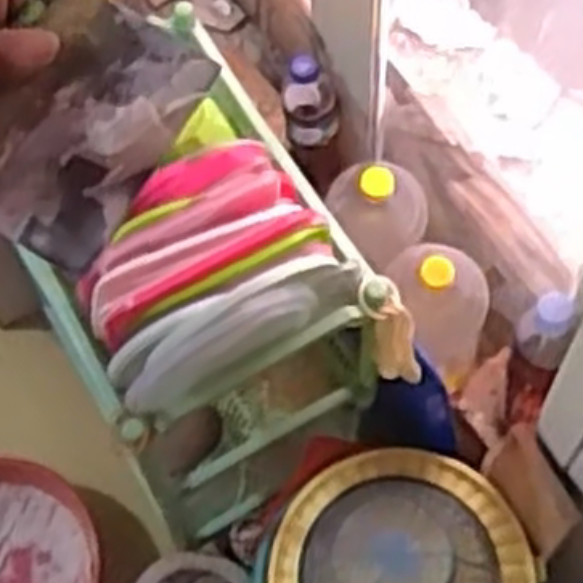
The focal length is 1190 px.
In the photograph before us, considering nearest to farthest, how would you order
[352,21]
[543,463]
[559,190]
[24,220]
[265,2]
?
[24,220], [543,463], [352,21], [265,2], [559,190]

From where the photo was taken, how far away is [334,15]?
50.00 inches

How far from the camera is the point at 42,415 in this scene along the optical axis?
1601 mm

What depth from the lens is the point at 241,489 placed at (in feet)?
4.643

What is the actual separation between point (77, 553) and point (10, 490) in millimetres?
121

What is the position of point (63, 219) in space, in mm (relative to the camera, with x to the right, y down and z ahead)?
(-99, -31, 511)

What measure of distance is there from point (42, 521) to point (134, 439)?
0.564m

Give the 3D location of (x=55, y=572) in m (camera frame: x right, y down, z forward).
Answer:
(-0.294, 0.349, 1.496)

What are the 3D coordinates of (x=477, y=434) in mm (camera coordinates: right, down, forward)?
(198, 151, 1287)

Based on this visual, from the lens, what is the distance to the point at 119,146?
0.509 meters

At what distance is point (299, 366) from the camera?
1.246m

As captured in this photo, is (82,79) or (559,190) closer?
(82,79)

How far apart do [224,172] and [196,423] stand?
0.313 metres

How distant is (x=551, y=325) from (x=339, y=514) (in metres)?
0.287

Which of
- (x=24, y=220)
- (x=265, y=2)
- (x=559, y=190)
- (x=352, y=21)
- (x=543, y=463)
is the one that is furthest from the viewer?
(x=559, y=190)

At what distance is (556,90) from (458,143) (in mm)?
1056

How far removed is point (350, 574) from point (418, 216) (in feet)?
1.284

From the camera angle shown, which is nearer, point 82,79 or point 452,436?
point 82,79

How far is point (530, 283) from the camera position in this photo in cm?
126.9

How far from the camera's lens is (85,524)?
147.1 cm

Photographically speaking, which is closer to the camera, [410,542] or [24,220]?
[24,220]

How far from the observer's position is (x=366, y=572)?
1121 mm

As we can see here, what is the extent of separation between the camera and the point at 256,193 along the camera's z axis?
1.021 metres
